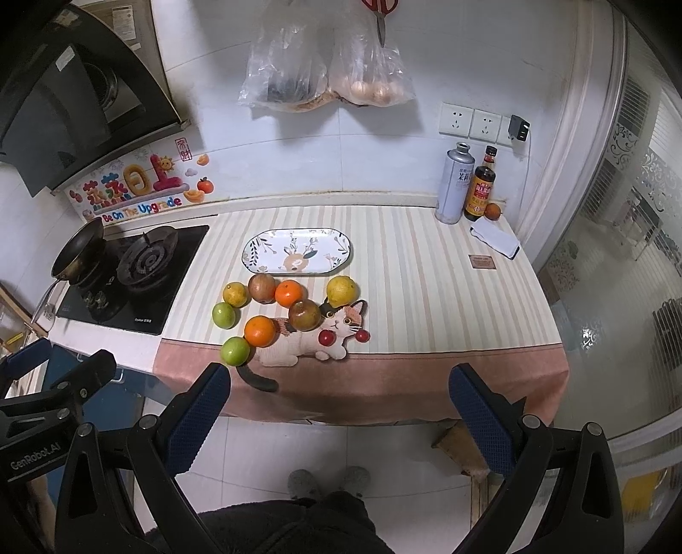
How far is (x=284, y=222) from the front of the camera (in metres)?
0.76

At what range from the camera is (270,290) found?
0.55 metres

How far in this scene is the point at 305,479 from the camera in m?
0.92

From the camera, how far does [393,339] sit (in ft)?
1.70

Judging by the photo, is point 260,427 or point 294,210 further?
point 260,427

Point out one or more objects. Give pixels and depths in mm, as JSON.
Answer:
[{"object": "sauce bottle", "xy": [480, 192], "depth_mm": 644}, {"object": "can", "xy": [455, 190], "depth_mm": 629}, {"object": "empty oval patterned plate", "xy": [297, 256], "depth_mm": 660}, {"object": "yellow citrus", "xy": [341, 291], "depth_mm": 534}, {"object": "reddish apple", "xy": [304, 314], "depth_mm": 503}, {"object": "orange", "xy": [259, 331], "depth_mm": 491}]

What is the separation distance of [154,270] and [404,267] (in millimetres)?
680

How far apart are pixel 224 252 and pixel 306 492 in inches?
38.83

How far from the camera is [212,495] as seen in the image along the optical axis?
34.49 inches

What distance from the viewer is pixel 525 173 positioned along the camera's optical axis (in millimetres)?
623

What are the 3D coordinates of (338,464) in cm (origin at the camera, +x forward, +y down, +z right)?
(99.9, 78.6, -0.3)

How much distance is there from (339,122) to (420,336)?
55.5cm

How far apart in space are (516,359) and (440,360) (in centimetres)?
18.6

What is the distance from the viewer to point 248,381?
0.48 m

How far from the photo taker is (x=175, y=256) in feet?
2.30

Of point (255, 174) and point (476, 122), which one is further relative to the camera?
point (255, 174)

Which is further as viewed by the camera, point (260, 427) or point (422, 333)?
point (260, 427)

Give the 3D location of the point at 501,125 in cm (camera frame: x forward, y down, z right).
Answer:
(51.3, -45.1, 44.3)
